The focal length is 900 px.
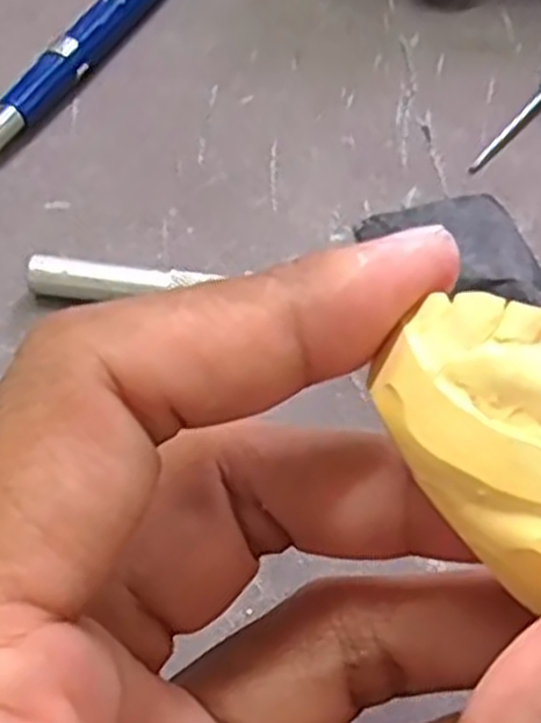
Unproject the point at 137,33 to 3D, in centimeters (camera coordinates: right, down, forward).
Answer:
(-3.2, -7.9, 22.4)

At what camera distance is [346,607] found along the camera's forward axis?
0.12m

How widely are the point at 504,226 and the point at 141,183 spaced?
0.261 ft

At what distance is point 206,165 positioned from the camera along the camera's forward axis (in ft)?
0.67

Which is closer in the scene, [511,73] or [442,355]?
[442,355]

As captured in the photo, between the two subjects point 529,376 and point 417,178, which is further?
point 417,178

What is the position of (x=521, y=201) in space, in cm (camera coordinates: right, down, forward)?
(5.6, -3.5, 20.1)

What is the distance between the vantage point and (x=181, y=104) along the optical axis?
21.3 centimetres

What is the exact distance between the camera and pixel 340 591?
117 mm

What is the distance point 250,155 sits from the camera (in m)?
0.21

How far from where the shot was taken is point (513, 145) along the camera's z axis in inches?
8.27

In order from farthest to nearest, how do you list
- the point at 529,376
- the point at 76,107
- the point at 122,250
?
1. the point at 76,107
2. the point at 122,250
3. the point at 529,376

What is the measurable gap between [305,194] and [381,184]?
17mm

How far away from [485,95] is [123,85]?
85mm

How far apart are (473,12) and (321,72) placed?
0.149ft

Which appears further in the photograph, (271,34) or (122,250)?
(271,34)

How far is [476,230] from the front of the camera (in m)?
0.19

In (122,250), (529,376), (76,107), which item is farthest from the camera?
(76,107)

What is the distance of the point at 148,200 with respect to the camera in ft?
0.65

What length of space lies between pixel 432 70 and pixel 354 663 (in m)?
0.15

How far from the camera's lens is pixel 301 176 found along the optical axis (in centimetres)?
20.3

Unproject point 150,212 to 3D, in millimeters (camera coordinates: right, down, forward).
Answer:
(-26, -32, 197)
